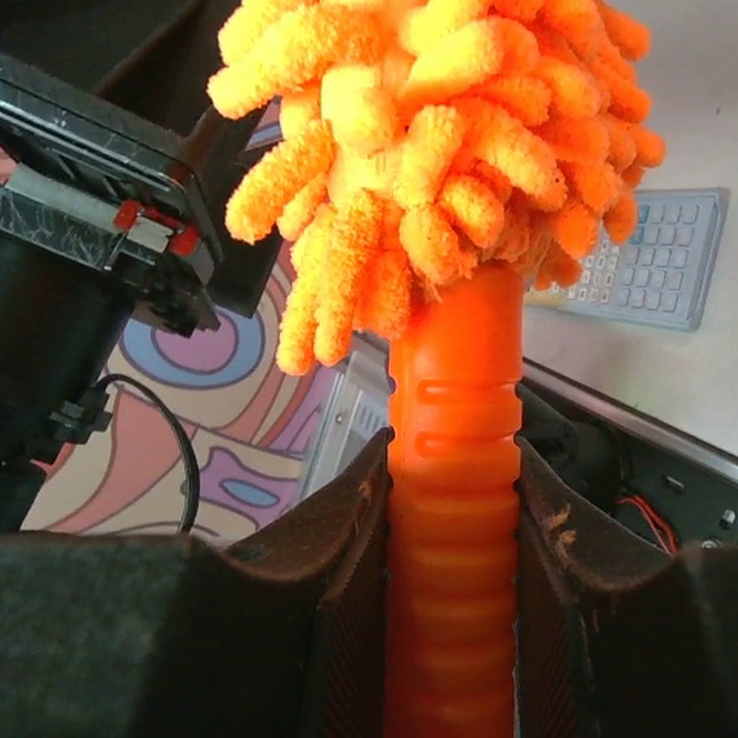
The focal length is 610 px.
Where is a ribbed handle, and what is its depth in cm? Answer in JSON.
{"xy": [455, 365], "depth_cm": 10.4}
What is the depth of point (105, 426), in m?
0.184
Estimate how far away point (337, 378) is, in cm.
60.4
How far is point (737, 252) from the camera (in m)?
0.345
